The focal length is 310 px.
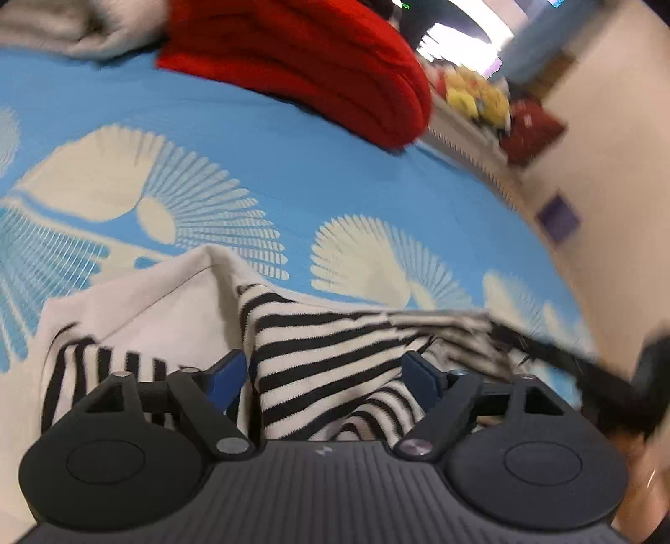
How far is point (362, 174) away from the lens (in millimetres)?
482

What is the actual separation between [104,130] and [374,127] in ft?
1.61

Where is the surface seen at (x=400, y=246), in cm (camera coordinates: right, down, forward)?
(9.5, -4.5, 40.2)

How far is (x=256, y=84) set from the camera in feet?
1.51

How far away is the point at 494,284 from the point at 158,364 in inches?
20.87

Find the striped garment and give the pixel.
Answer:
(318, 356)

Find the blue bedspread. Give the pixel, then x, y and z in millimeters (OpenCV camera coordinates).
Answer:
(292, 167), at (-45, -147, 384)

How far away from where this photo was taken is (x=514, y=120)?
1177 mm

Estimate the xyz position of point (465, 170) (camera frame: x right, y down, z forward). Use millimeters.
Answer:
(483, -385, 966)

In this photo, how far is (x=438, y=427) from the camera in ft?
0.21

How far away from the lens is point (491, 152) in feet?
3.87

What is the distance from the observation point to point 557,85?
107.4cm

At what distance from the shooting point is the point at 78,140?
20.9cm

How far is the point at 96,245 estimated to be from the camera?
7.06 inches

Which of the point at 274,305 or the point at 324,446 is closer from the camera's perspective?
the point at 324,446

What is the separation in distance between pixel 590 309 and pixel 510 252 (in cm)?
87.5

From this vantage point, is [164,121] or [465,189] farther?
[465,189]

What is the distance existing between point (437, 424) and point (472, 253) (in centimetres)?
52.8

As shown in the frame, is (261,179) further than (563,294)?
No
